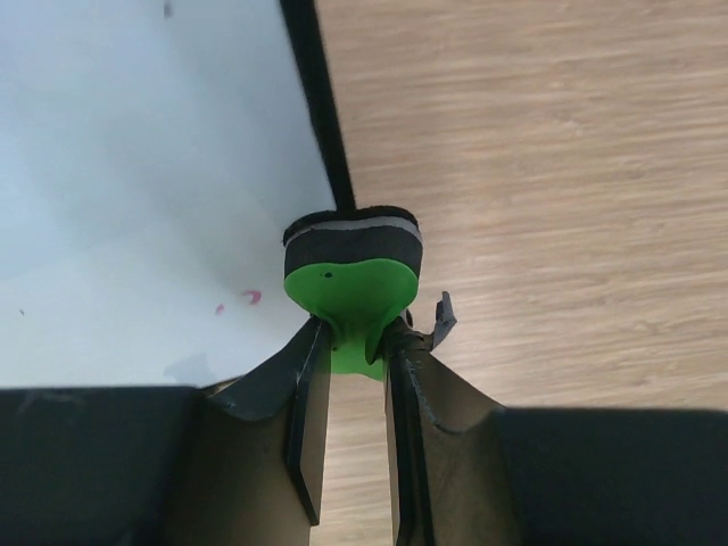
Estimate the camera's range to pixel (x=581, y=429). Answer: Roughly 1.3 in
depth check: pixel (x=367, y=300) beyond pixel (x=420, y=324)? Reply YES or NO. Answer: NO
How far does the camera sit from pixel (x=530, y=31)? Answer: Roughly 10.0 in
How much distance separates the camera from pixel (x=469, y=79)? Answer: Roughly 9.9 in
